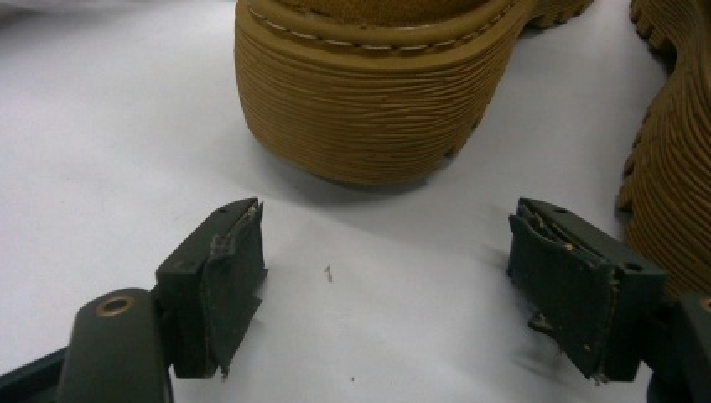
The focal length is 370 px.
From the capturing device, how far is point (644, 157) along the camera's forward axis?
4.47 inches

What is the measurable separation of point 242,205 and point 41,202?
0.087 meters

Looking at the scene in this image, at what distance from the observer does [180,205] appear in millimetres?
122

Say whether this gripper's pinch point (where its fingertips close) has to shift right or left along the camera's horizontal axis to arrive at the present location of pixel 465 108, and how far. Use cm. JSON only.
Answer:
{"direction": "right", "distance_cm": 2.3}

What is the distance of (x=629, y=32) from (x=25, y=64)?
0.994 feet

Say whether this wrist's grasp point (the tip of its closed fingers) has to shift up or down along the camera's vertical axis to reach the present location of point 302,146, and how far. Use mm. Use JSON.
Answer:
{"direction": "up", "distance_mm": 22}

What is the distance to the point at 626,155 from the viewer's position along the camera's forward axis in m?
0.135

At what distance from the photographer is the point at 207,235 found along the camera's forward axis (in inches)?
2.92

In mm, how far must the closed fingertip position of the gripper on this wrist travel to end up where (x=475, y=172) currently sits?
42

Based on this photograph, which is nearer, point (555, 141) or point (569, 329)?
point (569, 329)

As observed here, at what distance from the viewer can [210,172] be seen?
13.1 cm

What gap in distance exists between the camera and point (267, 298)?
103 mm

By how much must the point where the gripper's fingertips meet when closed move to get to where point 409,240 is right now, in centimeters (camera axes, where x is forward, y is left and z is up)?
(0.1, -0.8, -0.6)

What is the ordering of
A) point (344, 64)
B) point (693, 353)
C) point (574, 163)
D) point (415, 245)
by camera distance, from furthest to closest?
point (574, 163), point (415, 245), point (344, 64), point (693, 353)

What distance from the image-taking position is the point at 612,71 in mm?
167

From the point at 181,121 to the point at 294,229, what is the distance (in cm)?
7.3

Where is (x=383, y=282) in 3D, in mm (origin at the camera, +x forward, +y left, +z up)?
(105, -8, -24)

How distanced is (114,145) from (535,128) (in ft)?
0.541

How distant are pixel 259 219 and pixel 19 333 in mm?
72

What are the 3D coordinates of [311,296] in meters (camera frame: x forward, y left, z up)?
(0.103, 0.012, -0.027)

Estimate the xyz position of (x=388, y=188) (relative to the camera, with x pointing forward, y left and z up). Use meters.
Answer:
(0.126, -0.012, 0.004)

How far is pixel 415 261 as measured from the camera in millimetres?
109

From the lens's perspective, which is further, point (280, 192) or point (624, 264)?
point (280, 192)

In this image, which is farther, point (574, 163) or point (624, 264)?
point (574, 163)

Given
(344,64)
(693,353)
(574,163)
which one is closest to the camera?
(693,353)

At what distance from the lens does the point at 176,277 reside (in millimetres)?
62

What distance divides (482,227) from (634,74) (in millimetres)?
120
